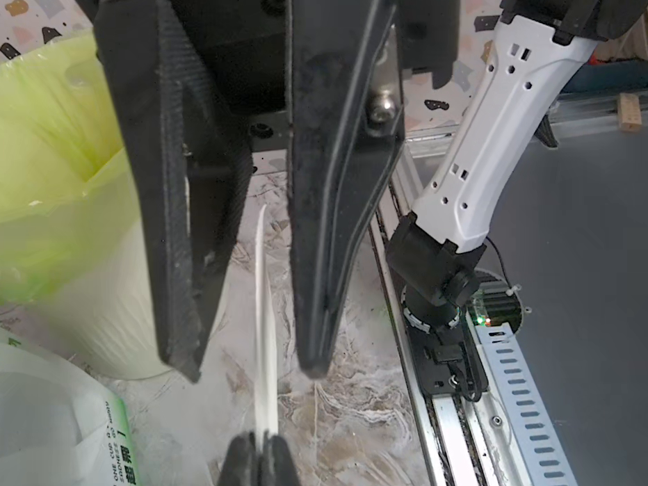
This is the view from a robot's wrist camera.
Question: Give me the range from the camera to the spot at column 537, row 459. [cm] Just the number.
Answer: 51.2

Question: How far off is the spot at column 331, row 244 from whoever took this picture (cm)? Just the number.
Answer: 9.8

Question: What is the depth value of the spot at column 646, row 76 (cm)? Just the number.
Answer: 83.0

Question: How far is the spot at column 617, row 211 from where the picture was taken (cm)? Just the number.
Answer: 68.8

Question: Estimate how far from the lens the spot at column 378, row 367 is. [cm] Just the number.
Answer: 56.8

Question: Could you work out the distance between the spot at column 646, row 76 and the spot at column 378, row 367 (cm)? Just the number.
Answer: 66.6

